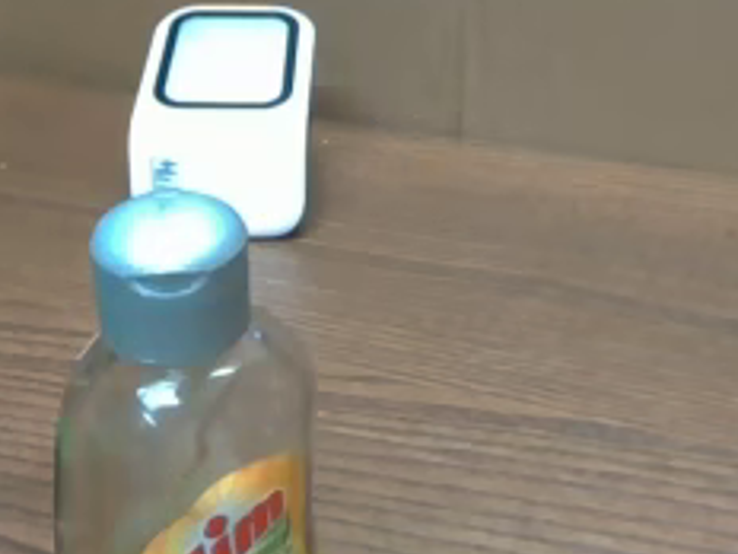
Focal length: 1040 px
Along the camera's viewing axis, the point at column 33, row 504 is 36.9 cm out.
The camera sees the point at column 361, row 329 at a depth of 46.6 cm.
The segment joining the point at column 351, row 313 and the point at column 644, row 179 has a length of 22.3 cm.
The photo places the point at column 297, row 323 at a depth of 46.8 cm.
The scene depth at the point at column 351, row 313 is 47.6 cm.
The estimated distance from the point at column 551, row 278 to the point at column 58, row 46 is 42.2 cm.
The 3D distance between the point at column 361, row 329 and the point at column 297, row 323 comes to 2.9 cm.
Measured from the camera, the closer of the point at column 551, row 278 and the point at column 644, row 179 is the point at column 551, row 278.
